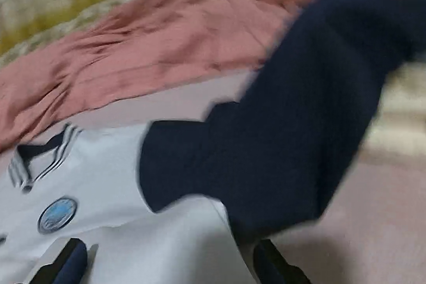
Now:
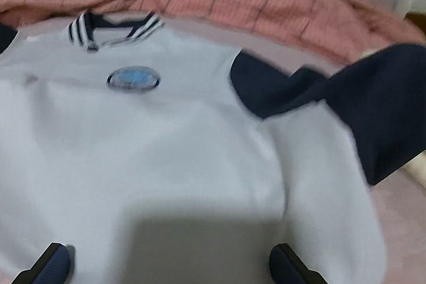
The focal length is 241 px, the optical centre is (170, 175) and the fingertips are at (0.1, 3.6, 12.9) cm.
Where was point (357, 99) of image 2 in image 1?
[266, 114]
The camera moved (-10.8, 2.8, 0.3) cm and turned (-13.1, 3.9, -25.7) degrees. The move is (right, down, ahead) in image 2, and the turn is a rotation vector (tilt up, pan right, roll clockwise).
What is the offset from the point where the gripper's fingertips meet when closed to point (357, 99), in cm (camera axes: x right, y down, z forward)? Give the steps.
In image 1: (266, 114)
Lens distortion: too large to triangulate
Depth: about 19.4 cm
Right of the camera: about 20.5 cm
Down from the camera: about -8.3 cm
From the fingertips = (right, down, depth) - fingertips = (20.5, -8.3, 19.4) - (0.1, 3.6, 12.9) = (20.4, -11.9, 6.5) cm
Between the fingers? no
